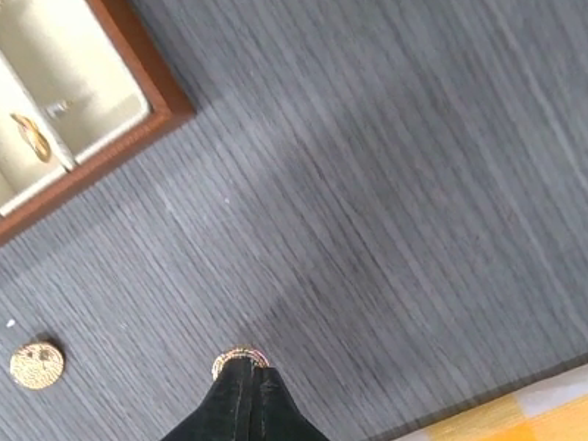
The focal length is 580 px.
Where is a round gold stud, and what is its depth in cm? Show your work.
Position in the image: (36, 366)
Edges: (12, 377), (64, 351)
Apparent span = √((64 - 12)² + (377 - 351)²) = 58 px
Physical span ≈ 1.7 cm
Depth = focal length · physical span / apparent span = 580 · 1.7 / 58 = 17.0 cm
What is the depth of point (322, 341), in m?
0.166
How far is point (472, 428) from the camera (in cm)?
16.3
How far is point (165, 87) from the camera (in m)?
0.132
